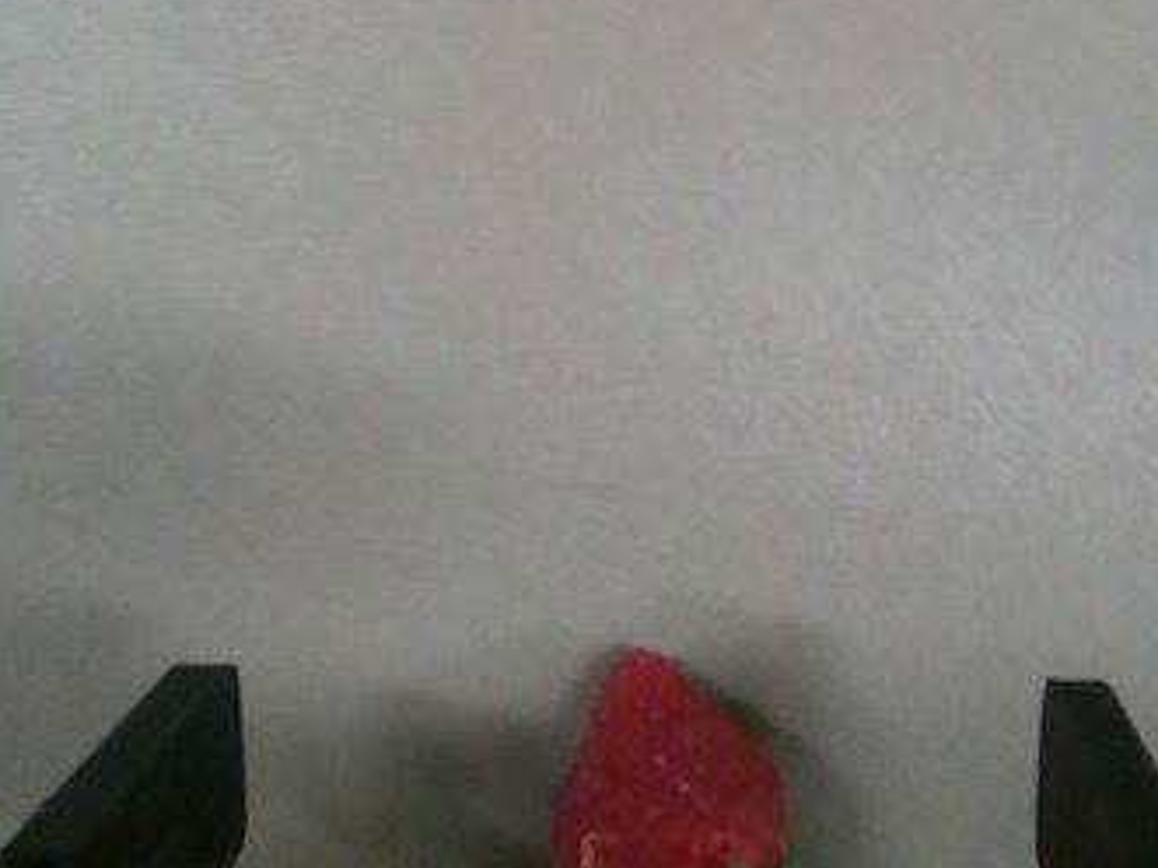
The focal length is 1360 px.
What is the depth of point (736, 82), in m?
0.198
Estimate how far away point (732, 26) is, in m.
0.199
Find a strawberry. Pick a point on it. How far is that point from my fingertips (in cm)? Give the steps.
Where the fingertips would meet: at (642, 755), depth ≈ 16.4 cm
Strawberry: at (673, 803), depth ≈ 16.9 cm
Forward = object depth − fingertip depth = 16.9 − 16.4 = 0.5 cm
Right of the fingertips ≈ 0.4 cm
Down from the fingertips ≈ 0.8 cm
Total distance = √(forward² + right² + down²) = √(0.5² + 0.4² + 0.8²) = 1.0 cm
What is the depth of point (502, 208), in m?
0.191
